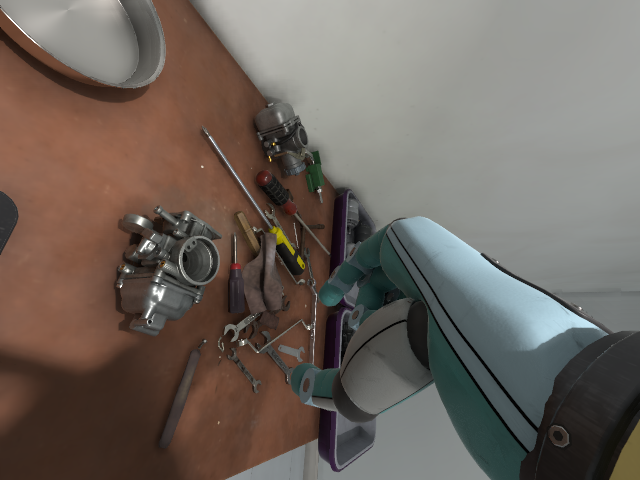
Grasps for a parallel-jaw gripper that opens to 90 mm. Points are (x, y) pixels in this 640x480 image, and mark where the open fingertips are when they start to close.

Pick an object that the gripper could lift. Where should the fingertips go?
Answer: [[257, 197], [263, 167]]

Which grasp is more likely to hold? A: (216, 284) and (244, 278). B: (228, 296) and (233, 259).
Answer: A

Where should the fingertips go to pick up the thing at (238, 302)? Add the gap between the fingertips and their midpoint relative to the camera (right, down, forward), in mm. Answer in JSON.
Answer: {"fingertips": [[217, 277], [243, 277]], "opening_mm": 54, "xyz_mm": [-129, 55, 421]}

